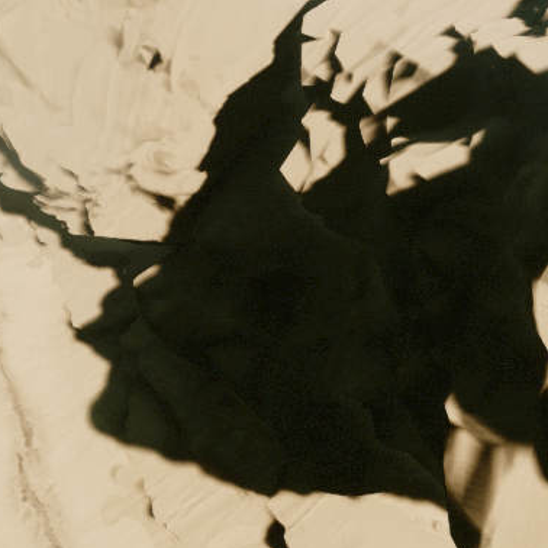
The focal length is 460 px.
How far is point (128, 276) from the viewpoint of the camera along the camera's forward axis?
27.1 meters

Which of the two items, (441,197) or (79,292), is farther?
(79,292)

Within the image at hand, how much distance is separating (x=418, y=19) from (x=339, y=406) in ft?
37.3

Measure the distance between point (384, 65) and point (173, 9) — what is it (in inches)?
418

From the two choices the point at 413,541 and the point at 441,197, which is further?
the point at 413,541

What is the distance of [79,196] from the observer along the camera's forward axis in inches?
947

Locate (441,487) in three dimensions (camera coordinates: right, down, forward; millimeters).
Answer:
(7563, 9729, 21922)

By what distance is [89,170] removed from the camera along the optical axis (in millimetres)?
22443

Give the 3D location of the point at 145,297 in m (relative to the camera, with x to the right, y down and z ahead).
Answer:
(-6.00, 1.07, 21.18)

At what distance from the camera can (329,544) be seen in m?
20.2

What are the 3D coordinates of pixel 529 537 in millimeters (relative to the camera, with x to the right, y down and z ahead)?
(2997, 3096, 5744)

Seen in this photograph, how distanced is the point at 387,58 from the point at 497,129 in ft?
16.6

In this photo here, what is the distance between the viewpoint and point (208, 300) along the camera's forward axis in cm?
2023

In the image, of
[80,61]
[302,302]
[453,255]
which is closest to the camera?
[453,255]

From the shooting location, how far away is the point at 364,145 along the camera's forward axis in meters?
12.4

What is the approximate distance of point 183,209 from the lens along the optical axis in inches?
858

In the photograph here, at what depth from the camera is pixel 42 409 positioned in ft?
74.9

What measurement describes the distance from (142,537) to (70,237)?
57.0ft

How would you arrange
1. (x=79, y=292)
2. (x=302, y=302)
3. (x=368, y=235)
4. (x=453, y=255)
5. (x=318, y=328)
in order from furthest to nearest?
(x=79, y=292) > (x=302, y=302) > (x=318, y=328) > (x=368, y=235) > (x=453, y=255)

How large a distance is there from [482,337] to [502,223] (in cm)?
184

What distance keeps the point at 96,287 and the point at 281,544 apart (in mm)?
17067

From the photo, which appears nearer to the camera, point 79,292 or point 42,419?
point 42,419

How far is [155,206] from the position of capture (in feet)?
73.5
